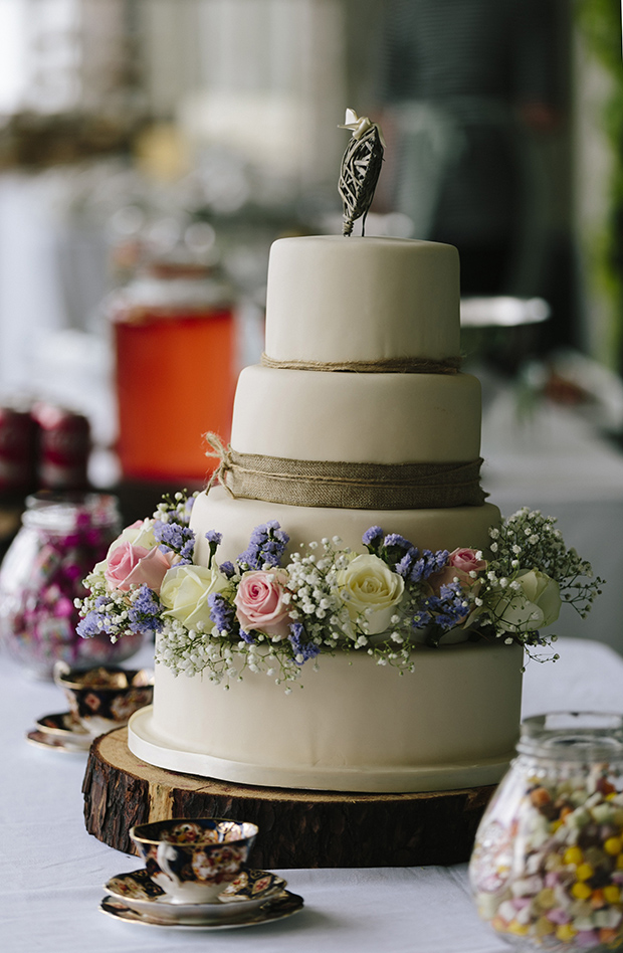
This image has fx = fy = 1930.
(1) Now find how far the white fondant cake near (351,429) is from the floral garland on cake near (326,593).
Solution: roughly 0.14 m
(2) Find the depth of the wooden log slice stand.
Solution: Maybe 1.40 m.
(3) Next, the distance between the burlap ribbon around cake near (347,482) and the wooden log slice stand near (281,815).
Solution: I'd say 0.25 m.
(4) What distance is there between the spot at (457,576) and the teacup saucer near (228,922)?
Solution: Straight line: 0.31 m.
(5) Do you think the orange drink dispenser or the burlap ribbon around cake near (347,482) is closer to the camera?
Solution: The burlap ribbon around cake is closer.
